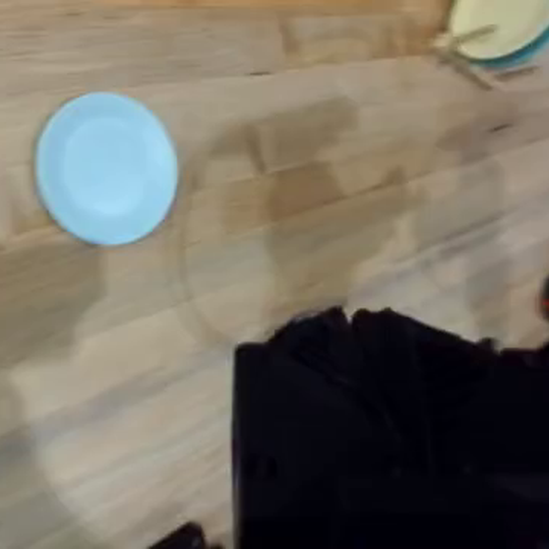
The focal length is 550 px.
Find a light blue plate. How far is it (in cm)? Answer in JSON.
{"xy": [105, 147], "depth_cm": 42.9}
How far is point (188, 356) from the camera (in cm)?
49.2
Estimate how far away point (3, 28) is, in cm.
38.5
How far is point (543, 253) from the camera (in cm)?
84.4
